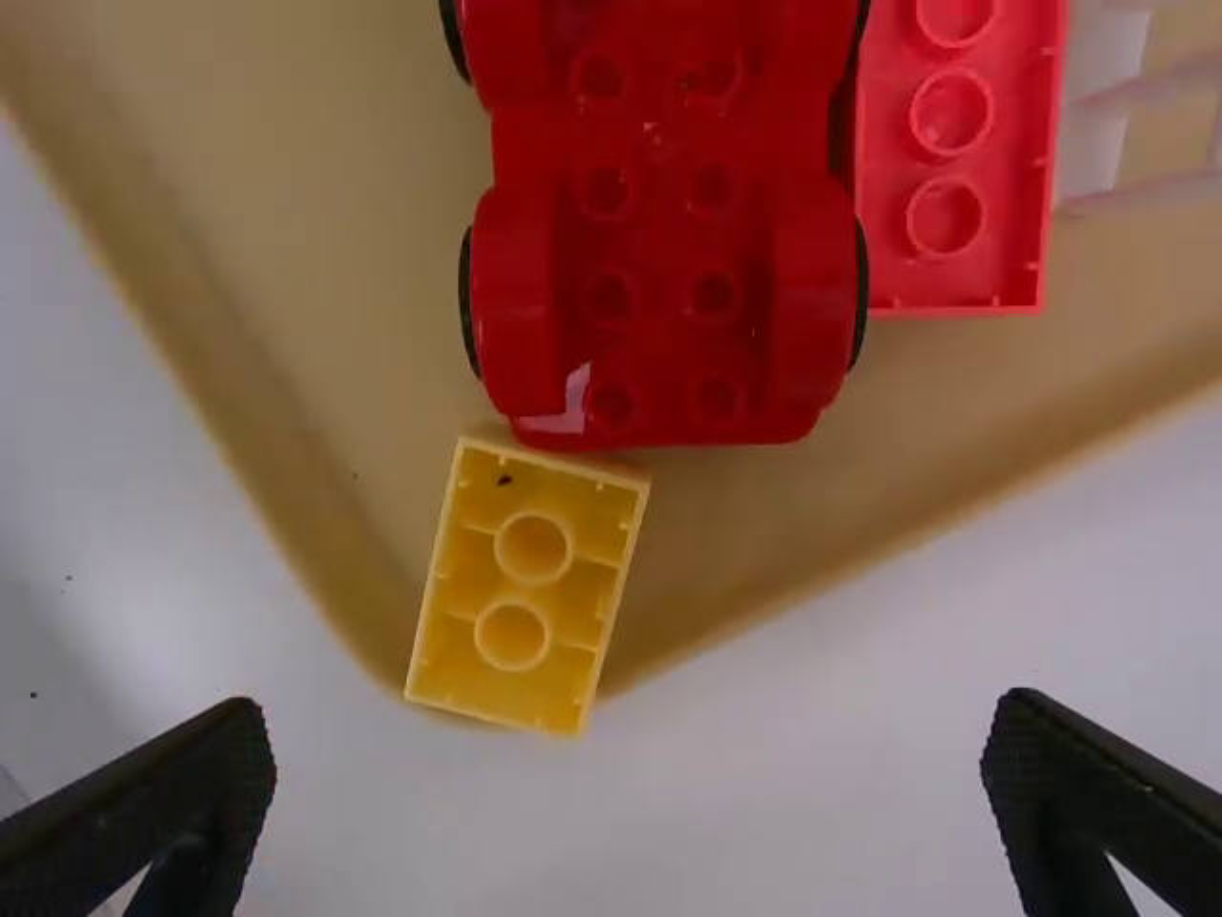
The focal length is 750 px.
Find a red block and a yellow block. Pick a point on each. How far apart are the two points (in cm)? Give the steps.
Red block: pixel (951, 172), depth ≈ 11.5 cm
Yellow block: pixel (516, 587), depth ≈ 13.0 cm
Gap in the image plane ≈ 9.7 cm
Depth gap = 13.0 - 11.5 = 1.5 cm
Total distance = sqrt(gap in the image plane^2 + depth gap^2) = sqrt(9.7^2 + 1.5^2) = 9.8 cm
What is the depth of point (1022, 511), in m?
0.145
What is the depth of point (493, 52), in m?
0.105
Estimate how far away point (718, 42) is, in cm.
10.7
